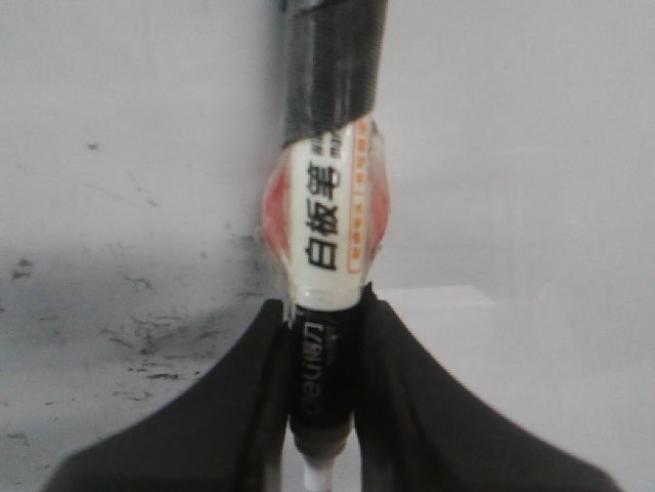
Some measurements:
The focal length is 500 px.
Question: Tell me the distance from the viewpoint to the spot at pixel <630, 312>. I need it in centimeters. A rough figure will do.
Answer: Roughly 15 cm.

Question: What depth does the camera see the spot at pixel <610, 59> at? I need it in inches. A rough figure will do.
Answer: Roughly 4 in.

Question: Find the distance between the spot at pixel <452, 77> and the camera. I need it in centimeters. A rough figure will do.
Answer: Roughly 11 cm.

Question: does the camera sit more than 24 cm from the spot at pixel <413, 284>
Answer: No.

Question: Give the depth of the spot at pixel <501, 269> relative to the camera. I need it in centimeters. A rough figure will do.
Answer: Roughly 14 cm.

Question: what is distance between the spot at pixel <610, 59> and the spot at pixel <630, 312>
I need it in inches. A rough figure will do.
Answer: Roughly 3 in.

